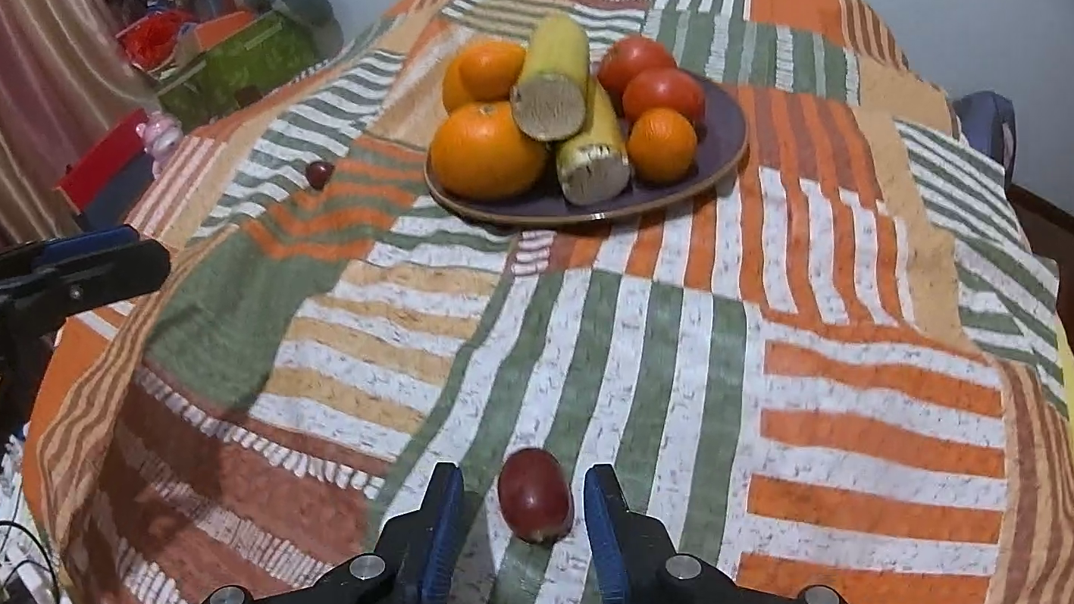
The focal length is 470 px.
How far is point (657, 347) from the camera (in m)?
0.159
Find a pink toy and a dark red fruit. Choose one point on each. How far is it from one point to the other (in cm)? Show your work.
Pink toy: pixel (160, 132), depth ≈ 66.9 cm
Dark red fruit: pixel (534, 494), depth ≈ 12.4 cm
Gap across the image ≈ 91.6 cm
Depth gap = 66.9 - 12.4 = 54.5 cm
Total distance = √(gap across the image² + depth gap²) = √(91.6² + 54.5²) = 106.6 cm
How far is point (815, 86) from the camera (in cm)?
30.3
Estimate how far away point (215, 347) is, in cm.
19.8
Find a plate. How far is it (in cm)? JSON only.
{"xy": [724, 118], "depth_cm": 22.2}
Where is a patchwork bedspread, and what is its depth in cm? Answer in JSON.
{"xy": [812, 364], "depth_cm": 14.0}
